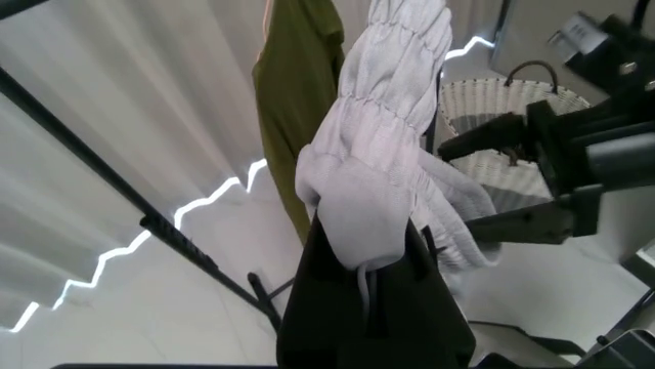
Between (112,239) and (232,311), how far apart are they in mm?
674

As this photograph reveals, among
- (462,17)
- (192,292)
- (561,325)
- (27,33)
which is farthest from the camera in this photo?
(462,17)

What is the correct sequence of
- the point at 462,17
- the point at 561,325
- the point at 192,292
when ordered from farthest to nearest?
the point at 462,17 > the point at 192,292 > the point at 561,325

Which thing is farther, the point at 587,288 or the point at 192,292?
the point at 192,292

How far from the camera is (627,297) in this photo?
1.033 metres

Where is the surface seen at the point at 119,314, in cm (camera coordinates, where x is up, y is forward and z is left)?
(-51.8, 133.6, 83.6)

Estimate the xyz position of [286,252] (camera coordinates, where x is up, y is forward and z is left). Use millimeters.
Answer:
(-269, 1358, 157)

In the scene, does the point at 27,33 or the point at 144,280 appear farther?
the point at 144,280

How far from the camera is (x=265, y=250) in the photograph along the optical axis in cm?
138.2

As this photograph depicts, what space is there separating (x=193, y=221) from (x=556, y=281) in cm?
146.2

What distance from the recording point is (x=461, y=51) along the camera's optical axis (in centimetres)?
194.8

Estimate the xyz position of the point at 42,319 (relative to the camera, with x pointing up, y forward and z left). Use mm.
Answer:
(-559, 1386, 1193)

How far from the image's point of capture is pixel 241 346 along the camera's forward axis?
1.174 metres

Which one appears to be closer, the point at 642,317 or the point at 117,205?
the point at 642,317

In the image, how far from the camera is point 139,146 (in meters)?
1.253

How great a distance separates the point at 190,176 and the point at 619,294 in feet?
5.385

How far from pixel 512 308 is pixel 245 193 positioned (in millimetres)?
1167

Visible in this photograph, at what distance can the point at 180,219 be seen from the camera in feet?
5.096

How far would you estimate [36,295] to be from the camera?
1.368 metres

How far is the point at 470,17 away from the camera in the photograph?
1803 millimetres

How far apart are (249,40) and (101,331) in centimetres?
126.6

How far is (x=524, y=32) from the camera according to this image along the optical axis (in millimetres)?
1563

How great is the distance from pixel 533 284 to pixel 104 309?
1.647 meters
